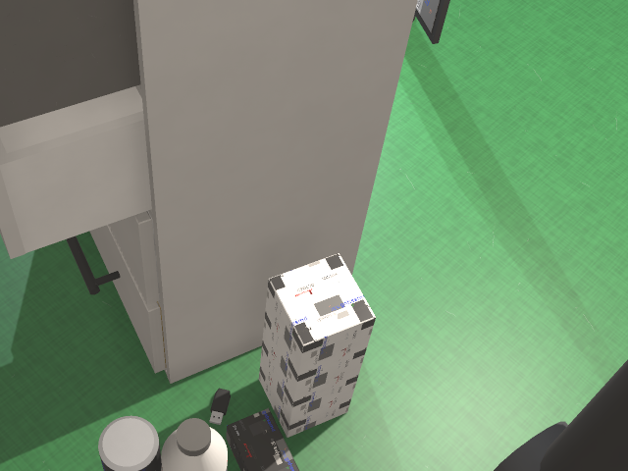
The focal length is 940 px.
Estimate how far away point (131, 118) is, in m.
0.673
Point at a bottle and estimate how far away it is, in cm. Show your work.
Pixel: (194, 448)
Endpoints: (164, 444), (225, 444)
Apparent size = 225 - 164 = 61 px
Real size ≈ 5.4 cm
Depth = focal length * real size / apparent size = 940 * 5.4 / 61 = 83.2 cm
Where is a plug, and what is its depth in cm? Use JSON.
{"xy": [220, 405], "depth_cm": 99.0}
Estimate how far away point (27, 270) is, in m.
1.070
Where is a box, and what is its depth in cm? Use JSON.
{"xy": [313, 342], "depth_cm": 81.6}
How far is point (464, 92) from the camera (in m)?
1.286
